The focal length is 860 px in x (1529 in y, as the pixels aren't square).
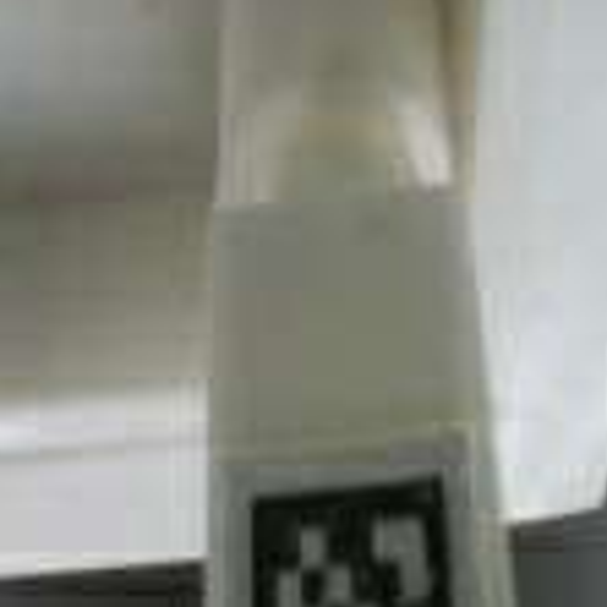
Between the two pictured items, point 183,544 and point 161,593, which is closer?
point 183,544

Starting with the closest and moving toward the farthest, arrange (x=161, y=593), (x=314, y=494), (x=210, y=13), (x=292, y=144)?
1. (x=314, y=494)
2. (x=292, y=144)
3. (x=210, y=13)
4. (x=161, y=593)

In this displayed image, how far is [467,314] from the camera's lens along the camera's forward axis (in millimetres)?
83

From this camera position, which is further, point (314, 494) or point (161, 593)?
point (161, 593)

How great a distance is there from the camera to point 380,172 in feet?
0.366

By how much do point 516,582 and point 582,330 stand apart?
0.098 metres

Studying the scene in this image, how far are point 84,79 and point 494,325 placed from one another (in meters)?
0.069

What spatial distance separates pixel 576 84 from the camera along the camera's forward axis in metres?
0.109

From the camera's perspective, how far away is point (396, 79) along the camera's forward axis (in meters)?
0.112

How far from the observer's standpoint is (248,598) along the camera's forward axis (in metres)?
0.075

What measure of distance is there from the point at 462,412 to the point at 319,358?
1.4cm

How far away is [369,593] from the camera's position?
0.245ft

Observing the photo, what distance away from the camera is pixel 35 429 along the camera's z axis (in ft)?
0.459

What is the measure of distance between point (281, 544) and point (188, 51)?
2.90 inches

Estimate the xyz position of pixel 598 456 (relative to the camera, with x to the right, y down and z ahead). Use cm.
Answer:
(5.0, 1.5, 14.6)

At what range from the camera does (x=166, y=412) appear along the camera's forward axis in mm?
138

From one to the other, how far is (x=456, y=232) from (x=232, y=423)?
0.99 inches

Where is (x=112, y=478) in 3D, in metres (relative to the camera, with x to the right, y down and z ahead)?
(-0.032, 0.017, 0.146)

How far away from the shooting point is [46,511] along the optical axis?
14.9 centimetres

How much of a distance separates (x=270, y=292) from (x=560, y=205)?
0.052 m

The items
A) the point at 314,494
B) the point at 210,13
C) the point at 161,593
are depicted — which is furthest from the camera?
the point at 161,593

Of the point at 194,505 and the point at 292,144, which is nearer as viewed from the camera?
the point at 292,144

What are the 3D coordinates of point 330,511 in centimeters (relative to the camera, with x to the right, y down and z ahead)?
(0.2, 1.1, 7.7)
